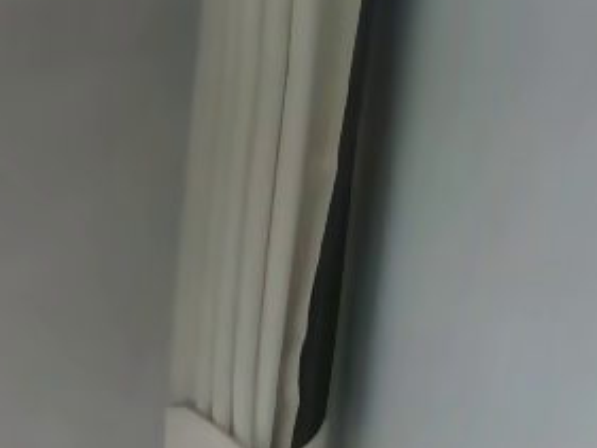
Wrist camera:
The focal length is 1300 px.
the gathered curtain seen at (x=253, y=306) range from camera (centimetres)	110.1
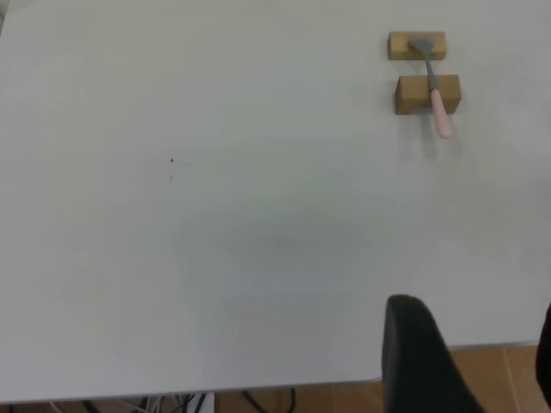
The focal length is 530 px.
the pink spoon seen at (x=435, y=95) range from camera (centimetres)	53.6
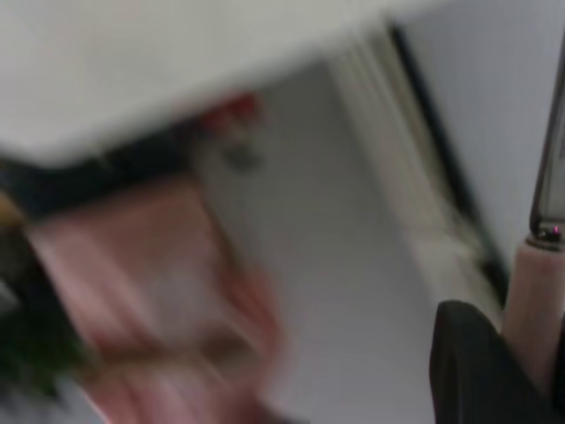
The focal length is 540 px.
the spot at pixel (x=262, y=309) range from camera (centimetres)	111.0
